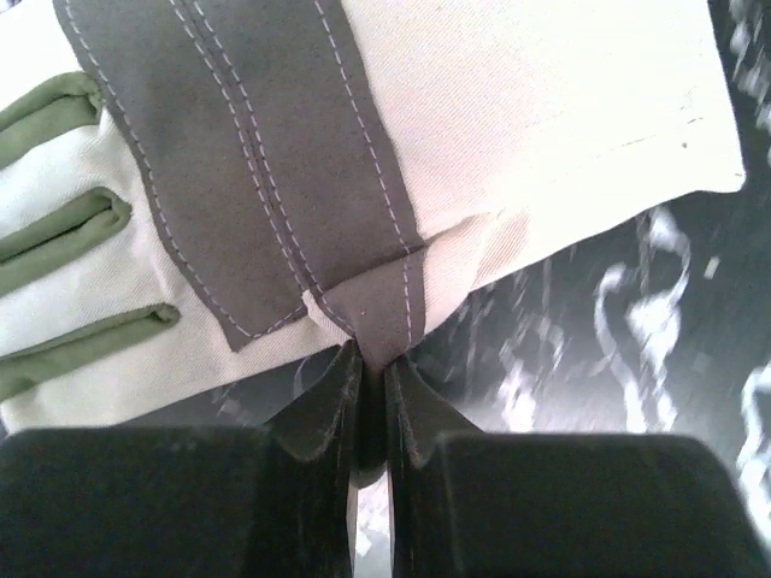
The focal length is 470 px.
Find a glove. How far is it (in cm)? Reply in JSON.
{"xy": [247, 186], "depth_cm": 13.9}
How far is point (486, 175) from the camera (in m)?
0.131
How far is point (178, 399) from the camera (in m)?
0.169
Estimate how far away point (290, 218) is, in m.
0.139
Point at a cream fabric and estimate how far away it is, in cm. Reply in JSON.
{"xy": [545, 121], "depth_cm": 12.6}
